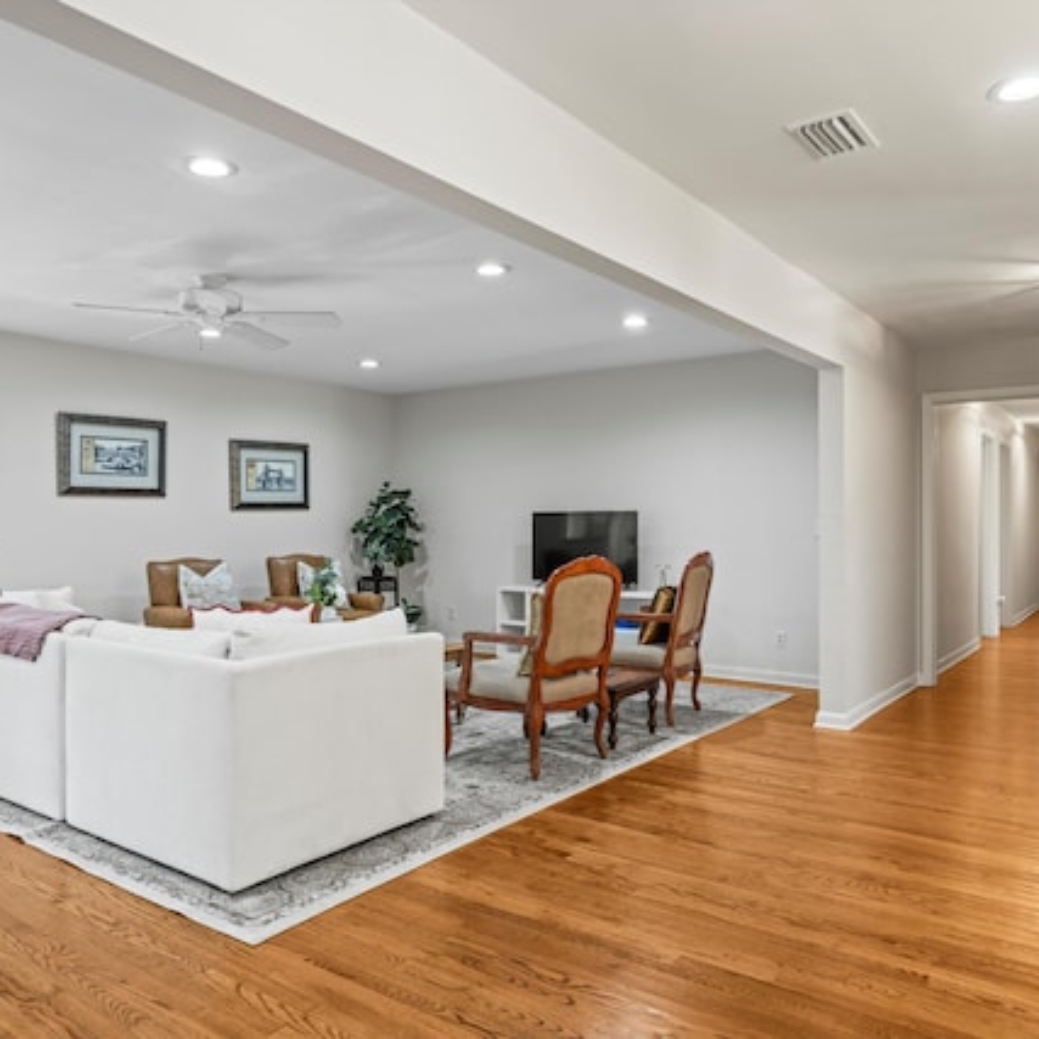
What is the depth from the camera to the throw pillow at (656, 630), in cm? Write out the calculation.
Edges: (663, 584), (651, 645)
Physical span across the view ≈ 37.3 cm
Span in pixels = √((663 - 651)² + (645 - 584)²) = 62 px
Focal length ≈ 880 px
Depth = focal length × physical span / span in pixels = 880 × 37.3 / 62 = 529.4 cm
